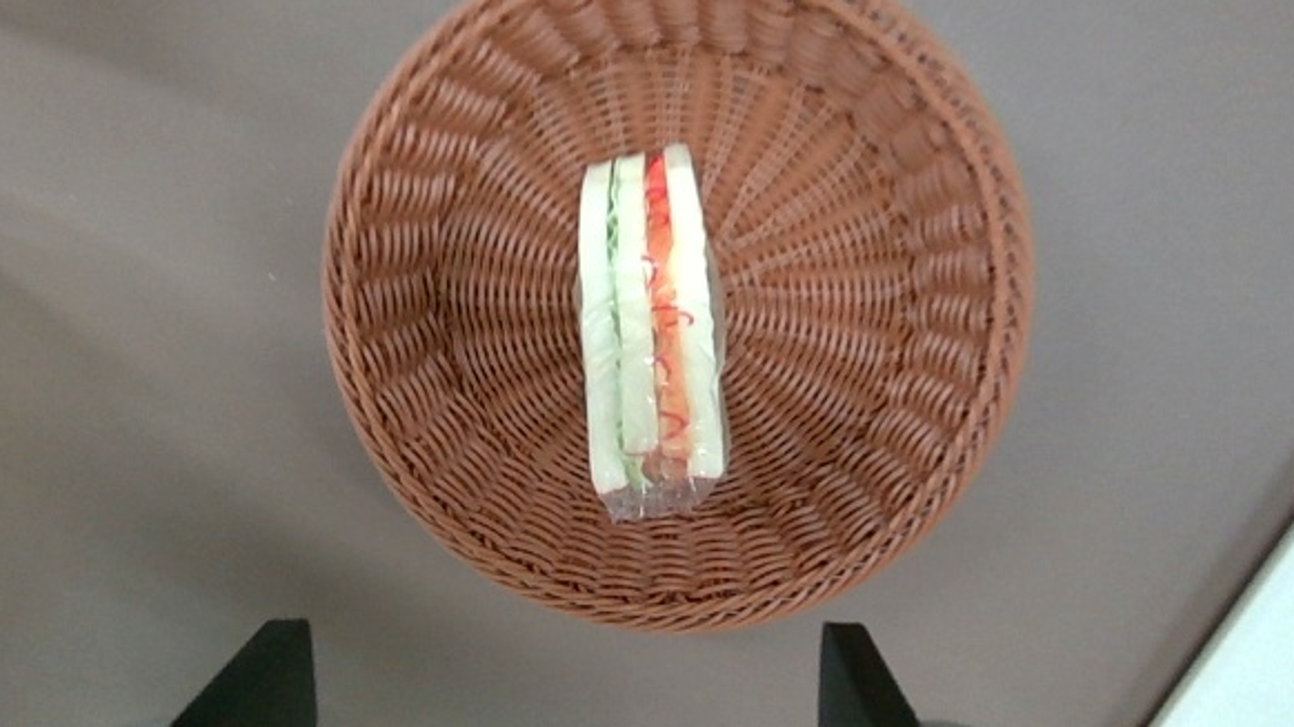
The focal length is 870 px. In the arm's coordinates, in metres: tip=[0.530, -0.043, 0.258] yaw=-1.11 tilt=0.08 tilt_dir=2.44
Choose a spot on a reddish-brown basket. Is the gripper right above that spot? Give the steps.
Reddish-brown basket: at (866, 212)
Going straight down, the gripper lands at: (627, 434)
Error right in the image ≈ 0.099 m
Error up in the image ≈ 0.070 m
Image right, in the arm's axes = (cos(yaw), sin(yaw)) = (cos(-1.11), sin(-1.11)) = (0.445, -0.896)
Image up, in the arm's axes = (-sin(yaw), cos(yaw)) = (0.896, 0.445)
Move = error right × image right + error up × image up = 0.099 × (0.445, -0.896) + 0.070 × (0.896, 0.445) = (0.107, -0.058) m
Target = tip + move = (0.530, -0.043) + (0.107, -0.058) = (0.637, -0.101) m
Length of the move = √(0.107² + (-0.058)²) = 0.122 m
Lined up (within 0.02 m)? 0.122 ≥ 0.02, so no
